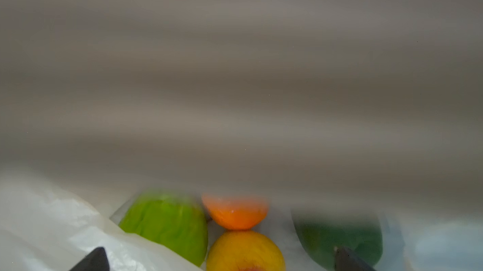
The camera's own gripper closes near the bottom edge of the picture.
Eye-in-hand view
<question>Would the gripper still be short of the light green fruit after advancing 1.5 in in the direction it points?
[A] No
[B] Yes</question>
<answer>B</answer>
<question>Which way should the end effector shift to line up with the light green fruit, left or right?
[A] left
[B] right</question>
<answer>A</answer>
